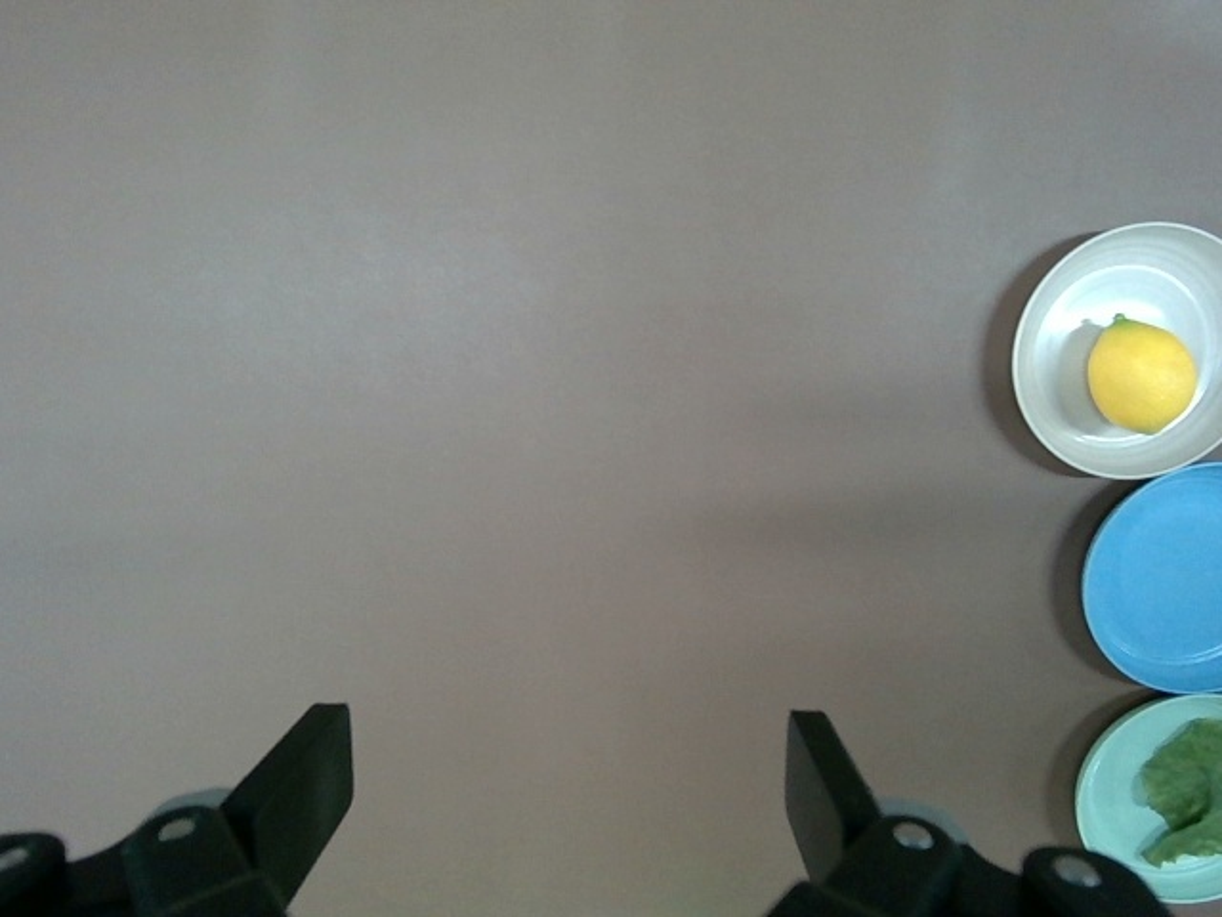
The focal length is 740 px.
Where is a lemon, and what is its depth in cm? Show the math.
Position in the image: (1140, 377)
Edge pixels: (1126, 429), (1155, 326)
Size in the image = √((1155 - 1126)² + (429 - 326)²) = 107 px
True size ≈ 7.7 cm
Distance from the camera = focal length × true size / size in the image = 740 × 7.7 / 107 = 53.3 cm
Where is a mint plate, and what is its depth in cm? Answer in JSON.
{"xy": [1108, 803], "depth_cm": 64.8}
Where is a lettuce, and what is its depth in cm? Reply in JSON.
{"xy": [1188, 784], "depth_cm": 64.1}
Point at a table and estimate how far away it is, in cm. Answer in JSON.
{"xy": [571, 767], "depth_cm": 65.7}
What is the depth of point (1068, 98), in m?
0.56
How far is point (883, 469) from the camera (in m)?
0.61
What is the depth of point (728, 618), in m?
0.64
